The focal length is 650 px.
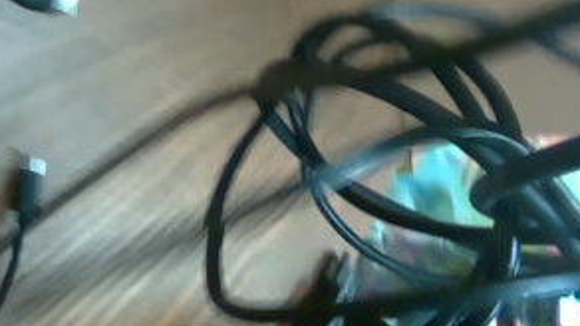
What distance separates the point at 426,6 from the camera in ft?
2.915

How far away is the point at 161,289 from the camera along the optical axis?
344mm

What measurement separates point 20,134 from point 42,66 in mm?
31

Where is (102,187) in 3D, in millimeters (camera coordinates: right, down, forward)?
(-87, 12, 292)

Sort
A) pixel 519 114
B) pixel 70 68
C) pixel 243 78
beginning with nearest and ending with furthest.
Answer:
pixel 70 68
pixel 243 78
pixel 519 114

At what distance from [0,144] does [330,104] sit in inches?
16.87

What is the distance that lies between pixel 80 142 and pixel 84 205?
0.029 m

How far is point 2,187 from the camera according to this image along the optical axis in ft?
0.759

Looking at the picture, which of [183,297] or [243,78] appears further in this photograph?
[243,78]

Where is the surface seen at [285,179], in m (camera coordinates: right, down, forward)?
(-0.006, 0.013, 0.515)

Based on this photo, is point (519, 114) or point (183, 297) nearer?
point (183, 297)

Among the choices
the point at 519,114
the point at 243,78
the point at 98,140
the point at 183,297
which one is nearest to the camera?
the point at 98,140

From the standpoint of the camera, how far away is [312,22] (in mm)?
574

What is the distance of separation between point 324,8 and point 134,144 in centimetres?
33.7

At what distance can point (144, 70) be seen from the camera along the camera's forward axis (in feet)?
1.059

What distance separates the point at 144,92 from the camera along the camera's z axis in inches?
12.73

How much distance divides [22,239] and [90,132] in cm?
6.0

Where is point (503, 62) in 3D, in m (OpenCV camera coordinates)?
(0.271, -0.133, 0.896)

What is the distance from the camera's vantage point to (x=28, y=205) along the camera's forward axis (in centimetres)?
24.5

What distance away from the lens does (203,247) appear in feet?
1.272

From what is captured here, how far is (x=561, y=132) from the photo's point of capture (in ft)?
3.023

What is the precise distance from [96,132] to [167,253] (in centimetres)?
9.2

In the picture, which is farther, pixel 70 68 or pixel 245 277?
pixel 245 277
